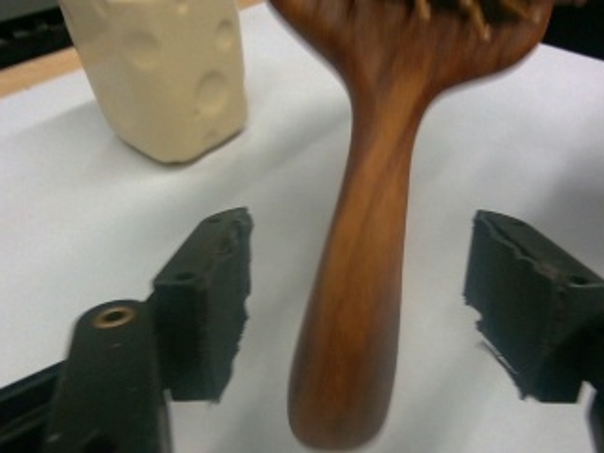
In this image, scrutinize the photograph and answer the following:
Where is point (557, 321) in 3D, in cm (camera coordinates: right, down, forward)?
(4.6, 1.7, 7.1)

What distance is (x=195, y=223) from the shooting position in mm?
255

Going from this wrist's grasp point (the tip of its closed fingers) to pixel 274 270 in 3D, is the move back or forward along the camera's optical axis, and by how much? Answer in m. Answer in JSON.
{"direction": "forward", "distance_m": 0.119}

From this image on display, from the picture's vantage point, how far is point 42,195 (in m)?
0.274

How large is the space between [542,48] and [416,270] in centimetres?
35.4

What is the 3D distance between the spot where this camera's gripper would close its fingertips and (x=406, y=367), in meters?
0.108

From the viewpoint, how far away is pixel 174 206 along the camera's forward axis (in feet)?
0.872

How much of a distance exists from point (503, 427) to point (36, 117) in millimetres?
381

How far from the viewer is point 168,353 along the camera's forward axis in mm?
77

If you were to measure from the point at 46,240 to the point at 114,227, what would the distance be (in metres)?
0.038

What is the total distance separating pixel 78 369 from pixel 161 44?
0.207 m

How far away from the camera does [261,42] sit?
430mm

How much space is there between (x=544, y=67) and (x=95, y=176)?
1.380ft

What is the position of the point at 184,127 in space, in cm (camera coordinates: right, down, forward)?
(-7.5, -6.4, 26.7)

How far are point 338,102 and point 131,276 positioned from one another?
0.220 metres

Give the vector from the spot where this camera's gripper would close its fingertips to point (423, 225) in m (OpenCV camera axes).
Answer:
(0.061, -0.003, 0.142)

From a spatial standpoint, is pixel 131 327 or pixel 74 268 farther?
pixel 74 268

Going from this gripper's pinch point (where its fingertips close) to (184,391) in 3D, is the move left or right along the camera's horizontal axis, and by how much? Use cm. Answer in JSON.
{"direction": "left", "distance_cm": 3.8}

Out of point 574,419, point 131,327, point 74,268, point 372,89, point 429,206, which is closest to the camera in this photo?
point 131,327

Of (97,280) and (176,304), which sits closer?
(176,304)

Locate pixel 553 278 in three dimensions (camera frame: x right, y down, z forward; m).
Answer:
(0.045, 0.009, 0.071)

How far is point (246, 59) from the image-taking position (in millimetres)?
406

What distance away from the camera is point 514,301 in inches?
3.23

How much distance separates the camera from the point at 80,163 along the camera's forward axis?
0.970ft

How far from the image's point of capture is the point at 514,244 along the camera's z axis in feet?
0.275

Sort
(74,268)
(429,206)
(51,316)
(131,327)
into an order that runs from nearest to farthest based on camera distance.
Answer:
(131,327) < (51,316) < (74,268) < (429,206)

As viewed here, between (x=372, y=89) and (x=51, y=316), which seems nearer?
(x=372, y=89)
